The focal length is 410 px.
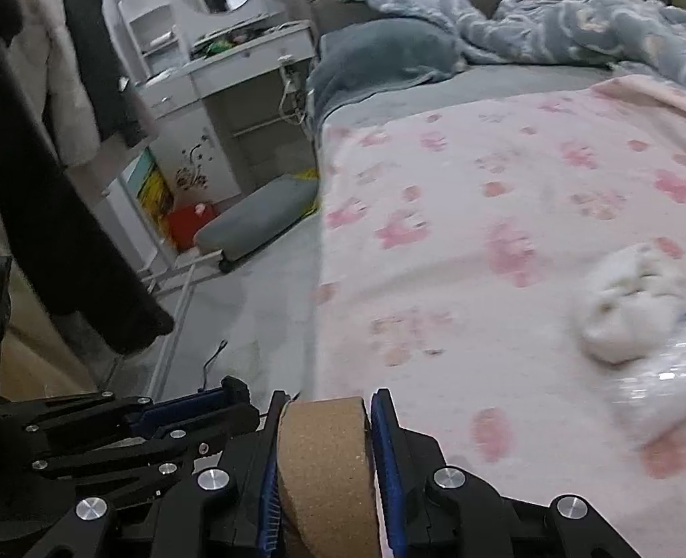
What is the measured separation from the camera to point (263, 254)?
4.426 feet

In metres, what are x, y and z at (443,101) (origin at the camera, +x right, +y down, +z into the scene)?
(0.181, -0.318, 0.672)

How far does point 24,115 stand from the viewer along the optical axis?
16.35 inches

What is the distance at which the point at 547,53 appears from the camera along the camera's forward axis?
29.84 inches

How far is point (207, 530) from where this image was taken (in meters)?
0.060

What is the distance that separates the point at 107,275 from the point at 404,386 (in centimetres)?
52.1

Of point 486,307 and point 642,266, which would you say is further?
point 486,307

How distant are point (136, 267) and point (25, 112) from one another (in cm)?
93.3

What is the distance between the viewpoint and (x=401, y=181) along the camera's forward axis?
43.3cm

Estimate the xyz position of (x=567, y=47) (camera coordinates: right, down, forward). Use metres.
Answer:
(0.502, -0.518, 0.707)

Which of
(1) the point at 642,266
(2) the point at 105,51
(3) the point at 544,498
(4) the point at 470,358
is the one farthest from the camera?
(2) the point at 105,51

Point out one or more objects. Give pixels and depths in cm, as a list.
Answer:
- crumpled white tissue wad (628, 308): 16.1 cm
- pink floral blanket (532, 217): 30.6 cm
- empty brown cardboard tape roll (329, 498): 8.1 cm

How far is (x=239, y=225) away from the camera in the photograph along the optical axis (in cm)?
137.2

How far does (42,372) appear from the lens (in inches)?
18.73

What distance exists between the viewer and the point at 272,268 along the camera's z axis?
126.3 cm

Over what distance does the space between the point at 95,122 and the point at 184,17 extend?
972mm

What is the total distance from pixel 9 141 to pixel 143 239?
862mm
